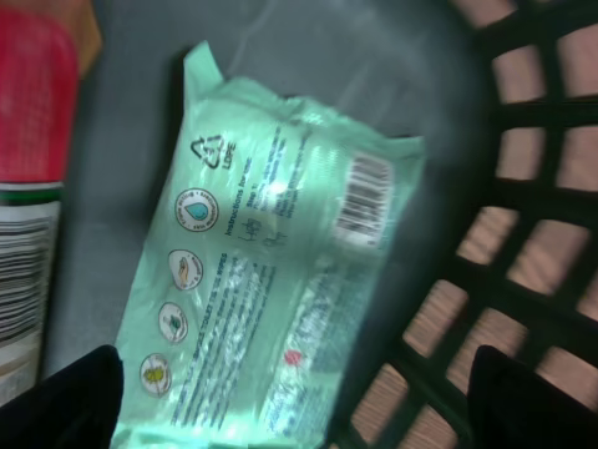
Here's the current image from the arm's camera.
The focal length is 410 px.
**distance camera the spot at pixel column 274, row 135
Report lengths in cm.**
12.4 centimeters.

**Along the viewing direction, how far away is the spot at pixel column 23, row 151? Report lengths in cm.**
9.6 centimeters.

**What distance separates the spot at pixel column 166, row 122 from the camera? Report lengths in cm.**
12.8 centimeters.

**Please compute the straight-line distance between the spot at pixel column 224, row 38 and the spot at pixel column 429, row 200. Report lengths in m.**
0.091 meters.

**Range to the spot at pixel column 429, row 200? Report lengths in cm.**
15.3 centimeters.

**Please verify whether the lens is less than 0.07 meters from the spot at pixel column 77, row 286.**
No.

